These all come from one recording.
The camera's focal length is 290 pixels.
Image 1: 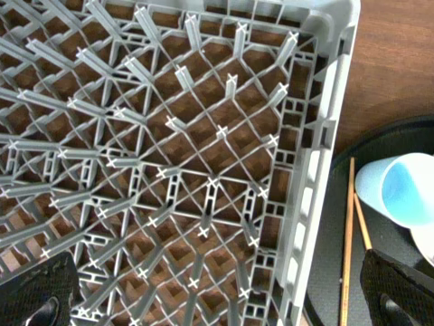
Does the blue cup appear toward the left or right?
Right
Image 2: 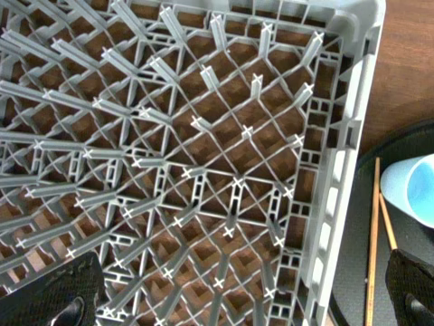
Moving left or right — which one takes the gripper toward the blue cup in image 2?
Right
